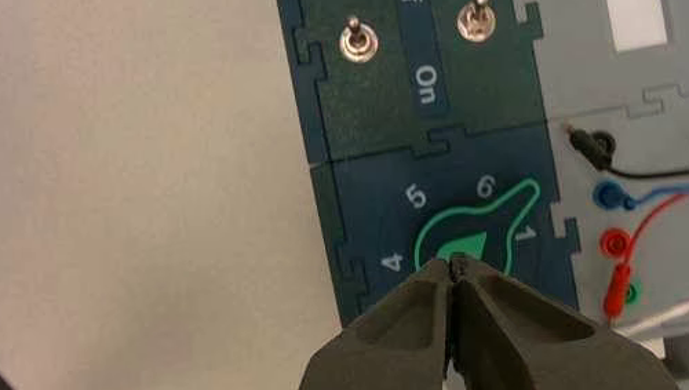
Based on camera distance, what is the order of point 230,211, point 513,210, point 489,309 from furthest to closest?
point 230,211 > point 513,210 > point 489,309

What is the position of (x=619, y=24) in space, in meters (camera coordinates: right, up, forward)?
(0.124, 0.077, 0.249)

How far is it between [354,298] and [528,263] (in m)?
0.081

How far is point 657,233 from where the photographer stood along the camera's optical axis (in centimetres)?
25.4

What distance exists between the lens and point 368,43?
258mm

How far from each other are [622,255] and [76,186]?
12.28 inches

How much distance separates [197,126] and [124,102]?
4.6 centimetres

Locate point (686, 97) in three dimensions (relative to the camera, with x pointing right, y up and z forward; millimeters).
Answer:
(155, 44, 248)

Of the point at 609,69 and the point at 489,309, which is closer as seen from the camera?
the point at 489,309

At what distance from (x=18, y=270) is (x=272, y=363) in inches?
6.48

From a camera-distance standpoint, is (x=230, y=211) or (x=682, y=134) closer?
(x=682, y=134)

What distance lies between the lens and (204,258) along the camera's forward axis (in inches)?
14.53

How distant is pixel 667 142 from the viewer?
0.250 metres

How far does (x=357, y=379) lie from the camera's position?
0.078 meters

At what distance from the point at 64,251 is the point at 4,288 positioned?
4.4cm

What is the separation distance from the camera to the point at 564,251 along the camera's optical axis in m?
0.259

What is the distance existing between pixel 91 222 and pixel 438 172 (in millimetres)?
226

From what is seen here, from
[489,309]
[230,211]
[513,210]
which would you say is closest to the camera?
[489,309]

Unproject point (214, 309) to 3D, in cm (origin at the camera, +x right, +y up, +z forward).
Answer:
(-7.8, -7.0, 37.1)

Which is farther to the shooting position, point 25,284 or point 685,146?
point 25,284

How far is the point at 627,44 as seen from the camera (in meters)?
0.249

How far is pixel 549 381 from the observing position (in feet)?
0.249

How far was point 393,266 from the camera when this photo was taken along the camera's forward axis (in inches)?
10.58
